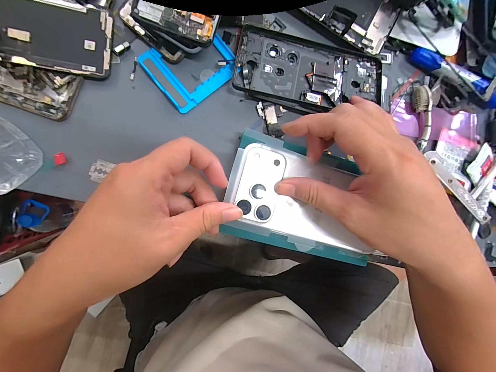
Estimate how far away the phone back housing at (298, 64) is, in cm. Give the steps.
Opposite edges: (234, 60), (383, 97)
Real size parallel to the image plane ≈ 16.9 cm
Apparent size = sqrt((383 - 234)^2 + (97 - 60)^2) = 154 px
Focal length ≈ 210 px
Depth = focal length * real size / apparent size = 210 * 16.9 / 154 = 23.0 cm
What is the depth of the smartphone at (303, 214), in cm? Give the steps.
Opposite edges: (242, 216), (372, 250)
Real size parallel to the image plane ≈ 13.4 cm
Apparent size = sqrt((372 - 242)^2 + (250 - 216)^2) = 134 px
Depth = focal length * real size / apparent size = 210 * 13.4 / 134 = 21.0 cm
